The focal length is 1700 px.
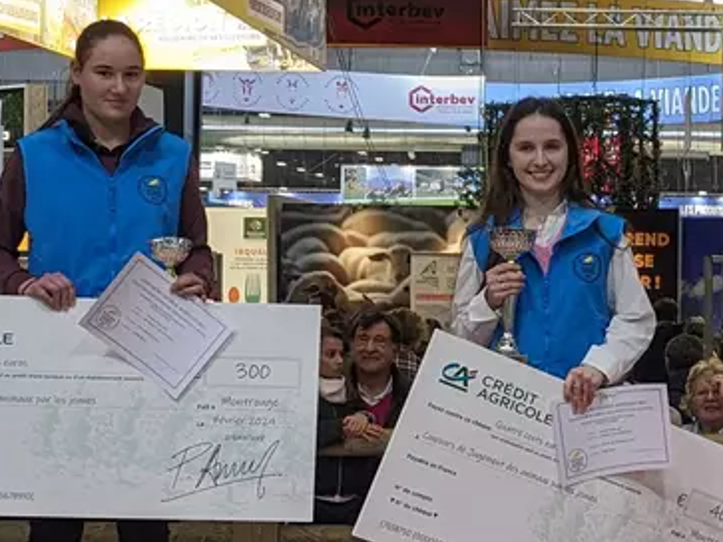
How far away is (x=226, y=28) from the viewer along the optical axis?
14.5m

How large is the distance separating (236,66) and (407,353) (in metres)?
8.10

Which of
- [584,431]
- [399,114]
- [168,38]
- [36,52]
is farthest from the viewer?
[36,52]

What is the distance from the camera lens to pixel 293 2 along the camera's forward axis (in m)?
14.9

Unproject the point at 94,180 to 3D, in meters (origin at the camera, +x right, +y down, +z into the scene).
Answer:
(-0.53, -0.18, 3.42)

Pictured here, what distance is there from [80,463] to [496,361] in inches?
33.5

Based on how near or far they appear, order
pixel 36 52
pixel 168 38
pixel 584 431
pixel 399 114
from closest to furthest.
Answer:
pixel 584 431, pixel 168 38, pixel 399 114, pixel 36 52

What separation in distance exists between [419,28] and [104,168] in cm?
1424

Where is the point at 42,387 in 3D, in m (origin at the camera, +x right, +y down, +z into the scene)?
(-0.64, 0.23, 3.48)

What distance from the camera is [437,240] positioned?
1198cm

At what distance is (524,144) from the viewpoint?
136 inches

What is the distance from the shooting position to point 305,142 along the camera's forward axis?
109 ft

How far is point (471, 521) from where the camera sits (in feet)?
11.3

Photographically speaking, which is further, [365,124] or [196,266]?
[365,124]

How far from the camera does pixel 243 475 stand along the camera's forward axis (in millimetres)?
3489

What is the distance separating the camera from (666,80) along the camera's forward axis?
26523 millimetres

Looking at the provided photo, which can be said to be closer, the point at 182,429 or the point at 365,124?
the point at 182,429

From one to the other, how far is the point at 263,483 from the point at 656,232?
299 inches

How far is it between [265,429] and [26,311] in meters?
0.53

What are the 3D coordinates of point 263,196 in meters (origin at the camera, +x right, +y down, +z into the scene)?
(-1.87, -1.44, 33.10)

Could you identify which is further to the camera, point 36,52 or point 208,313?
point 36,52

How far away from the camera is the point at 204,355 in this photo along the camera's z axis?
11.4 feet

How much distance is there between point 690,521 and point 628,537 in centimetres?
15
